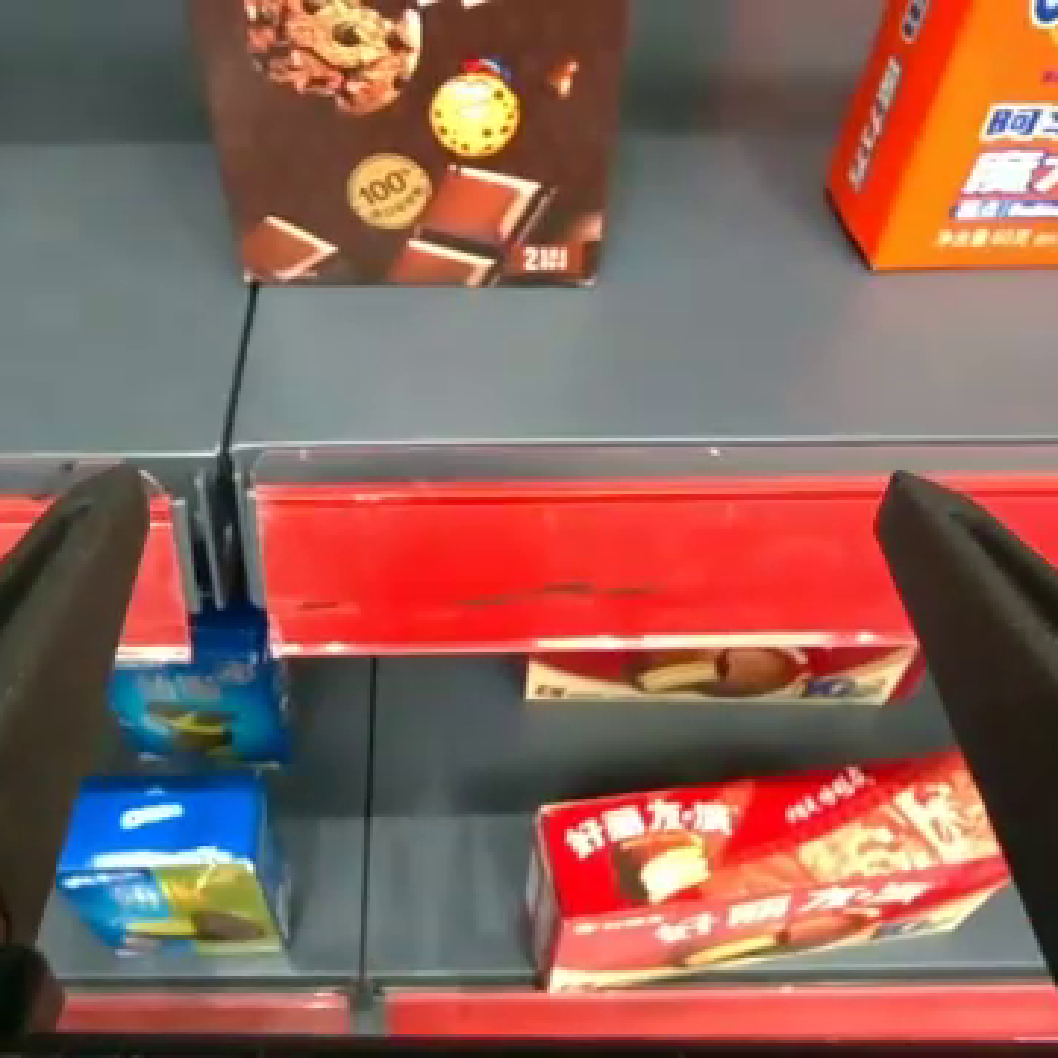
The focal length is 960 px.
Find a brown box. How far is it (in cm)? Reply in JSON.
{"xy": [412, 113], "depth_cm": 21.1}
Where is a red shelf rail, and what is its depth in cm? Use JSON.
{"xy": [477, 568], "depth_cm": 21.1}
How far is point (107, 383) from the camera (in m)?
0.226
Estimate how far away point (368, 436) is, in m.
0.211
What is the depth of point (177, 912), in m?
0.474
